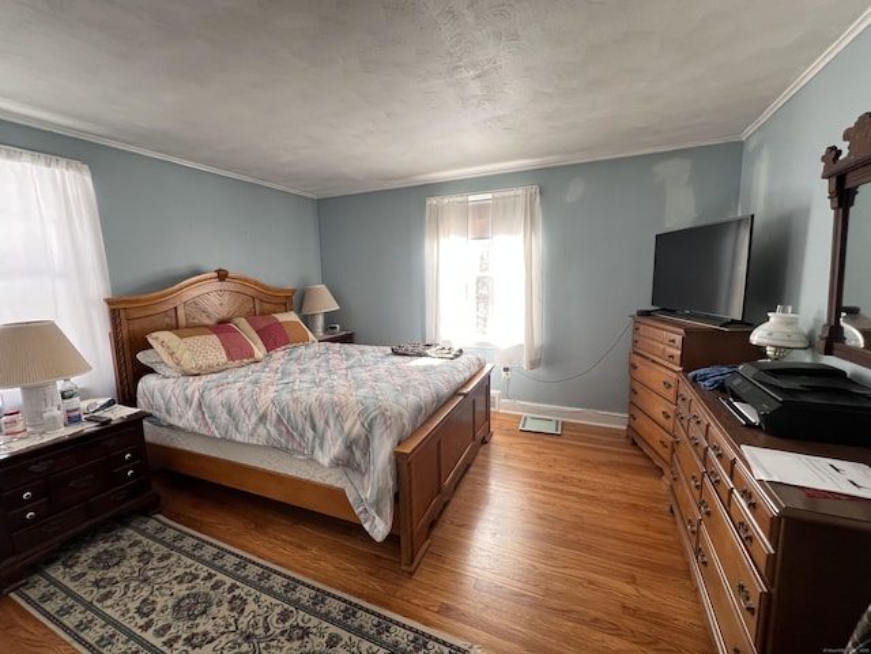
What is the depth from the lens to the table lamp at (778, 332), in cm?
168.6
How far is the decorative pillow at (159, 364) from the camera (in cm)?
260.2
